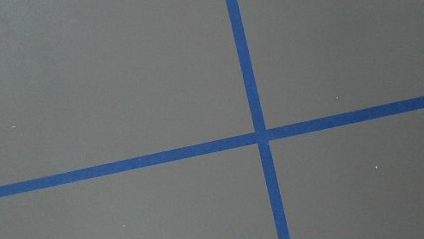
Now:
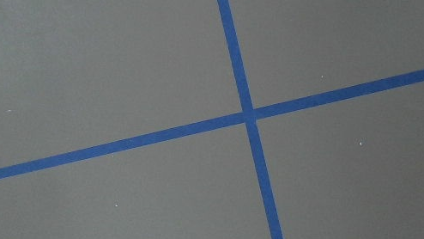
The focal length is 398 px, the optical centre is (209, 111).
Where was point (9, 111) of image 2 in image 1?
[12, 127]
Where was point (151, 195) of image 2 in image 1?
[159, 217]
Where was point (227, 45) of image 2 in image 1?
[240, 63]
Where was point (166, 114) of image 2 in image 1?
[176, 133]
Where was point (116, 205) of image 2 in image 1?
[122, 226]
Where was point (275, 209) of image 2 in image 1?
[288, 233]
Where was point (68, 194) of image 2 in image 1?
[73, 214]
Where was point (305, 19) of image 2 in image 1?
[321, 38]
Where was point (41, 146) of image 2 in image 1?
[45, 164]
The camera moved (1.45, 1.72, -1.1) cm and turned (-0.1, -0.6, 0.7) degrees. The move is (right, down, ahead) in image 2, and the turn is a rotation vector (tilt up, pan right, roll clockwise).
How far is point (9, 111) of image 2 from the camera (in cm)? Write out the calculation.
Match in image 1: (12, 127)
Lens distortion: small
Without the rotation = (12, 127) rotated by (0.1, 0.6, -0.7) degrees = (17, 129)
Shift in y = 129 - 111 = 18 px
Pixels from centre = 129 - 111 = 18 px
Depth = (focal length · move down - pixels from centre · move ahead) / shift = (398 · 1.72 - 18 · (-1.1)) / 18 = (684.56 - (-19.8)) / 18 = 704.36 / 18 = 39.1 cm
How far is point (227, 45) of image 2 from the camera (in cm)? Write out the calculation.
Match in image 1: (240, 63)
Lens distortion: small
Without the rotation = (240, 63) rotated by (0.1, 0.6, -0.7) degrees = (244, 62)
Shift in x = 244 - 227 = 17 px
Pixels from centre = 244 - 209 = 35 px
Depth = (focal length · move right - pixels from centre · move ahead) / shift = (398 · 1.45 - 35 · (-1.1)) / 17 = (577.1 - (-38.5)) / 17 = 615.6 / 17 = 36.2 cm
